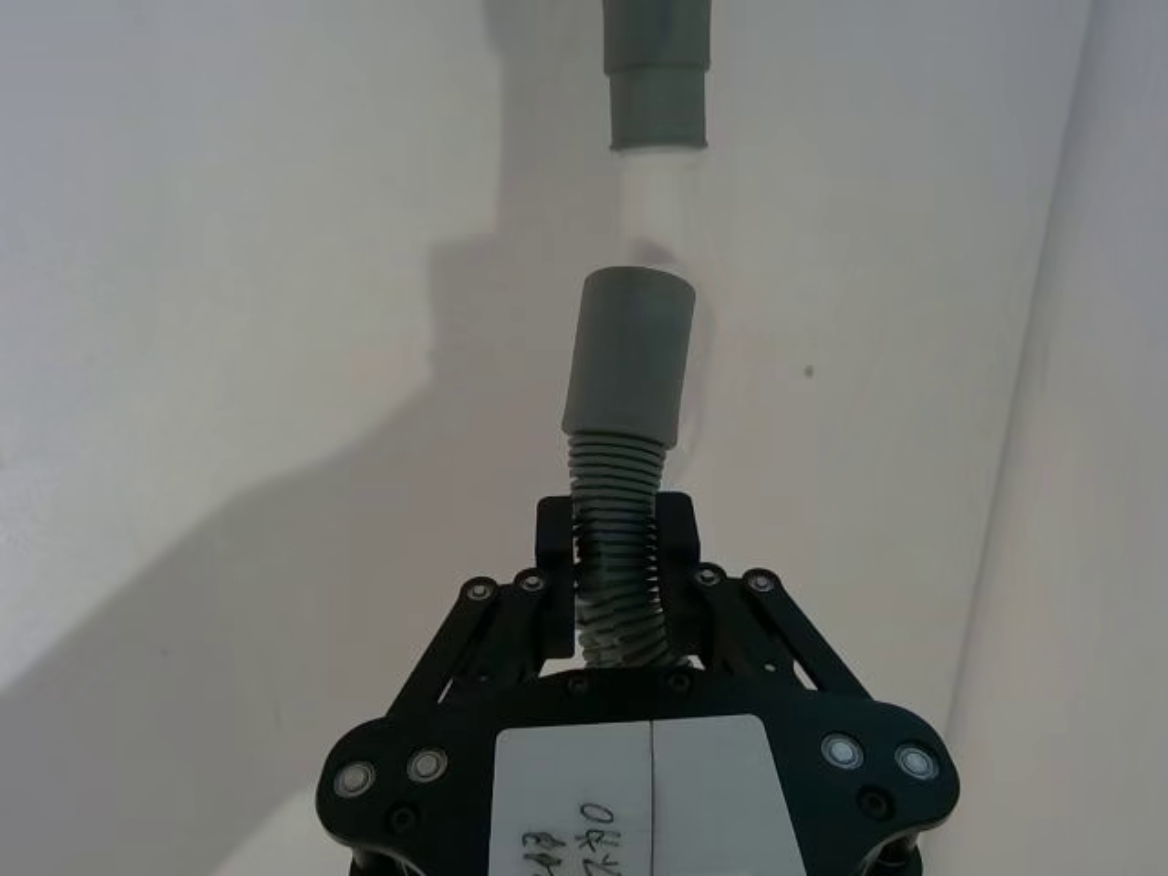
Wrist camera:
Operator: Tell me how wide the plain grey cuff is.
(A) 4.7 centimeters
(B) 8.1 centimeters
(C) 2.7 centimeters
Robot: C
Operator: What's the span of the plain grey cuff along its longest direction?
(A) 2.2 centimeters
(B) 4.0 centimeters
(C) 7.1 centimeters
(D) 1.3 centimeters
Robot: B
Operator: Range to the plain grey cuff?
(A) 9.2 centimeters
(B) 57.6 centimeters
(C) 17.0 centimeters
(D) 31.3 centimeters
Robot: C
